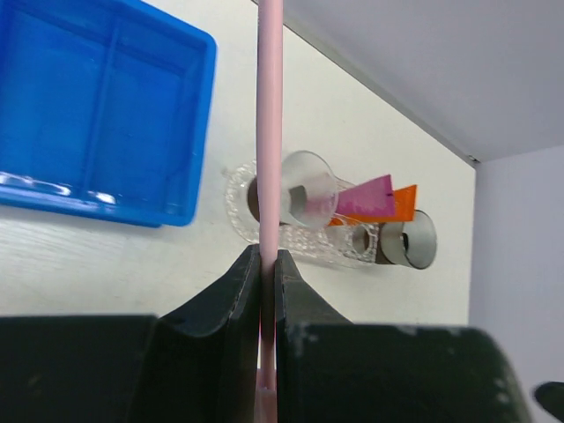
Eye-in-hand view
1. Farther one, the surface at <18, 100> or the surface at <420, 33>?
surface at <420, 33>
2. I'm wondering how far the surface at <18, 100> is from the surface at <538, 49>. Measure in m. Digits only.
0.682
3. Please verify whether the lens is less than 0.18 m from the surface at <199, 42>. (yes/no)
no
